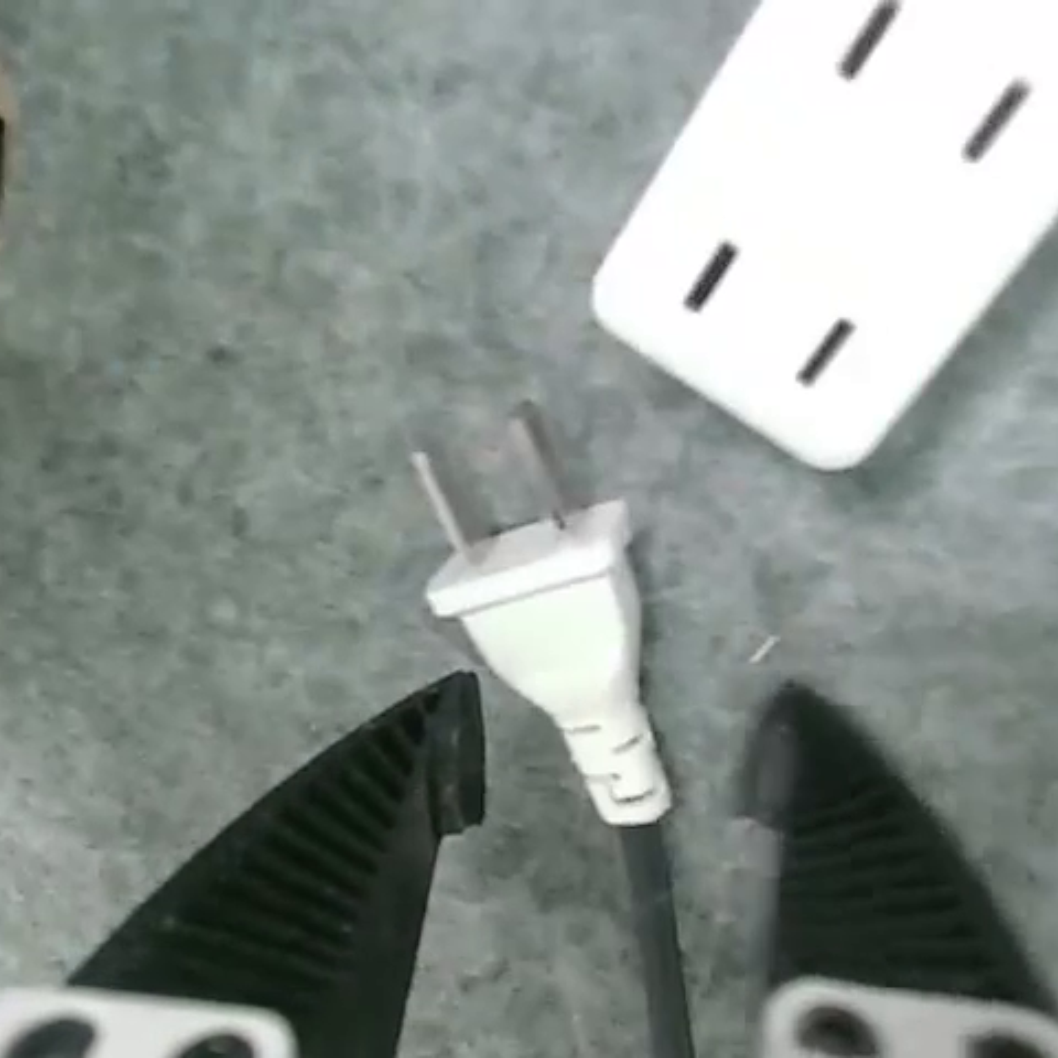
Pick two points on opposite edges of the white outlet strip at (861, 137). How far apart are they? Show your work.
Actual span ≈ 3.2 cm
Endpoints: (731, 50), (1032, 251)
Span in the image = √((1032 − 731)² + (251 − 50)²) = 362 px
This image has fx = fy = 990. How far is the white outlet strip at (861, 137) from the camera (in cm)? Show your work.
Depth = focal length × actual span ÷ span in the image = 990 × 3.2 ÷ 362 = 8.8 cm
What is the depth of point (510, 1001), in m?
0.158
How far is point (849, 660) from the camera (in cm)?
12.4
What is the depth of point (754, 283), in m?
0.094
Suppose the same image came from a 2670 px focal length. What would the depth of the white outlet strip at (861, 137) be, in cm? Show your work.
Depth = focal length × actual span ÷ span in the image = 2670 × 3.2 ÷ 362 = 23.6 cm
